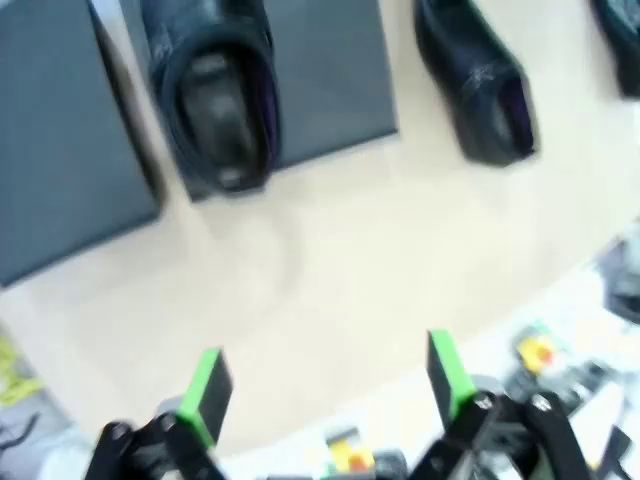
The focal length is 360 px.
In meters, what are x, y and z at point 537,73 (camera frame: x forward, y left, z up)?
(0.437, -0.327, 0.261)

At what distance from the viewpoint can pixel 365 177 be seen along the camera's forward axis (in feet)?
1.353

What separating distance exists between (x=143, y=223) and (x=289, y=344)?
0.237 meters

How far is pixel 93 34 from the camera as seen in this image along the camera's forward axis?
0.678 ft

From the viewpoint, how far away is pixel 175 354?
16.06 inches

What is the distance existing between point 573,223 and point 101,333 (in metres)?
0.747

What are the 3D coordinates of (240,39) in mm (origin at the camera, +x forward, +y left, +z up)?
(174, 45, 114)

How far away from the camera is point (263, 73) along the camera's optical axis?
194 mm

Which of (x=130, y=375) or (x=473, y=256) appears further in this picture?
(x=473, y=256)

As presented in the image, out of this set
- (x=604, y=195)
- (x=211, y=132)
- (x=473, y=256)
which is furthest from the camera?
(x=604, y=195)

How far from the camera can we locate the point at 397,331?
1.596ft

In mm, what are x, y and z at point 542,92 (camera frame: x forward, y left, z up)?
(448, -338, 235)

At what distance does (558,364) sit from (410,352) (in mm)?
633

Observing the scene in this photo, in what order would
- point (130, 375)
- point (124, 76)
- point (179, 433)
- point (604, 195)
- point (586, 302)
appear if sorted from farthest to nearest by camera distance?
point (586, 302) → point (604, 195) → point (130, 375) → point (124, 76) → point (179, 433)

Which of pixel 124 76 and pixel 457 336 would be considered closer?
pixel 124 76

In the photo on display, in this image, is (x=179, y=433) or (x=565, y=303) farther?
(x=565, y=303)

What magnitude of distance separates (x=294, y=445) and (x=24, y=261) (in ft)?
2.005

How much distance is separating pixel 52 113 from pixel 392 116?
1.013 ft

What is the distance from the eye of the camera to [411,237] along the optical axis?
451mm

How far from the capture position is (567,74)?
0.454 metres

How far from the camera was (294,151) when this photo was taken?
318 mm

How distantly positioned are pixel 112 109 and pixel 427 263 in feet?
1.327

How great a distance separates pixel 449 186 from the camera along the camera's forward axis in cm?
44.7
